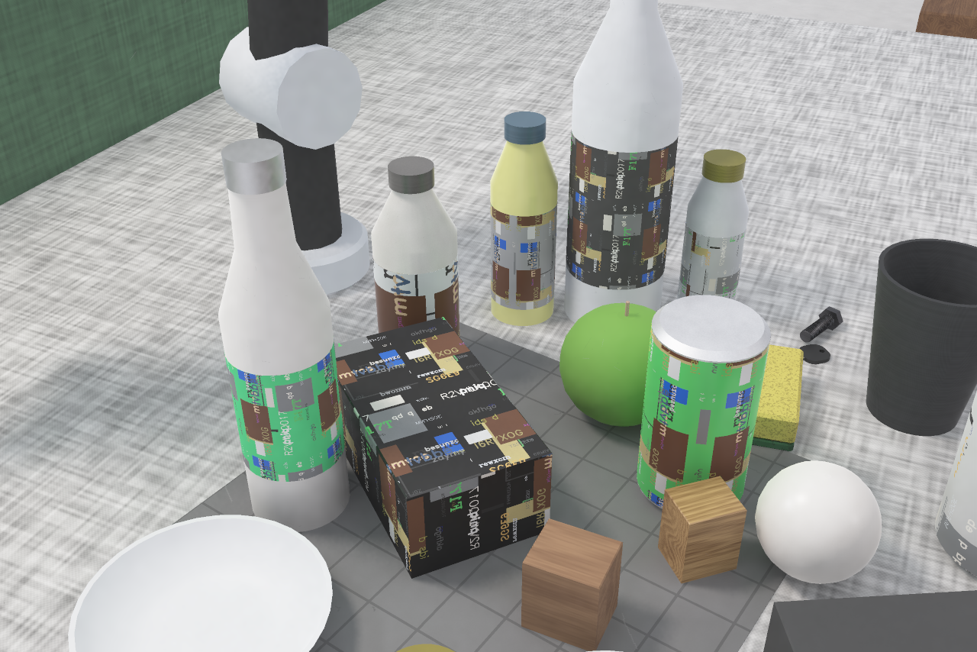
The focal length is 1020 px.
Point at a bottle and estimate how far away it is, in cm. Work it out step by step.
Position in the image: (414, 250)
Edge pixels: (411, 156), (416, 323)
Apparent size = √((416 - 411)² + (323 - 156)²) = 167 px
Actual size ≈ 11.1 cm
Depth = focal length × actual size / apparent size = 1020 × 11.1 / 167 = 67.8 cm
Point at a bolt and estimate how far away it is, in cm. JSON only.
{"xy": [821, 324], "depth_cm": 77.4}
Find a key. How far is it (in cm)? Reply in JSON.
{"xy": [815, 354], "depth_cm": 75.6}
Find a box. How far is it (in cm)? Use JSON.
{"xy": [439, 447], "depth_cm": 57.8}
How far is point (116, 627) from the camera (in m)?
0.54
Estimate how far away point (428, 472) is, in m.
0.56
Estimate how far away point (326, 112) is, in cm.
76.3
